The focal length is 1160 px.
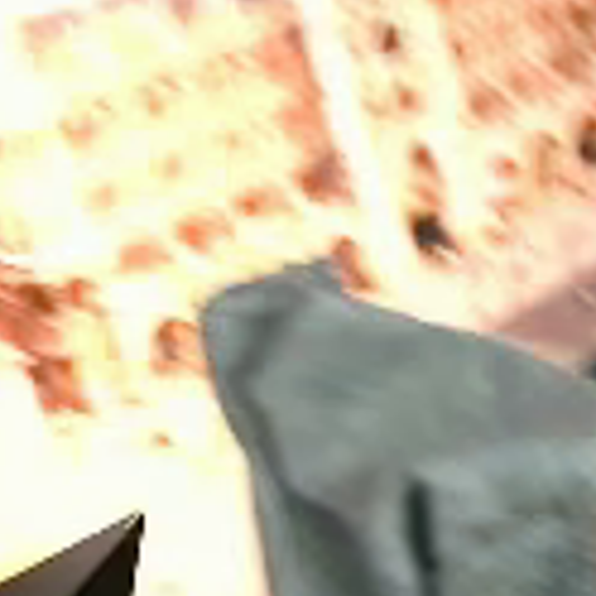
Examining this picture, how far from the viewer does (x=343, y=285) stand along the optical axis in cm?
45.1

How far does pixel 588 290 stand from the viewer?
0.483 meters

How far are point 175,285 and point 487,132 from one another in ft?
0.476

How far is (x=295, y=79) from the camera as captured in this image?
450 mm

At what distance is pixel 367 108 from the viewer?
459 millimetres

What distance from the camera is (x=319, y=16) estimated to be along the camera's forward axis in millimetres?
454

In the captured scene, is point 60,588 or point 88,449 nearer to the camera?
point 60,588

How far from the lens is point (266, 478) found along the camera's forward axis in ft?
1.404

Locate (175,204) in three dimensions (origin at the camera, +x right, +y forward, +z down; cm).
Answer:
(-4.5, 43.3, -3.4)

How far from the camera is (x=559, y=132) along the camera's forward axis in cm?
48.5

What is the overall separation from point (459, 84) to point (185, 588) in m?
0.227

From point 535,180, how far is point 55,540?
0.787ft

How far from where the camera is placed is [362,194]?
0.456 metres

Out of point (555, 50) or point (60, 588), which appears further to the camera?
point (555, 50)

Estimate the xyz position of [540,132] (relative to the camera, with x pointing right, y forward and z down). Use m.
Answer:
(0.101, 0.482, -0.069)

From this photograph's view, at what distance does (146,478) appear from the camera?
0.422 m

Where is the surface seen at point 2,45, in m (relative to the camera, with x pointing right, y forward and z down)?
(-0.103, 0.416, -0.088)

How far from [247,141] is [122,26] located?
2.40 inches

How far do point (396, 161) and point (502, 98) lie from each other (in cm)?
5.5

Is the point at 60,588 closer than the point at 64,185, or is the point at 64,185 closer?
the point at 60,588

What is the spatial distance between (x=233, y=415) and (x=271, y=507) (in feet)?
0.121
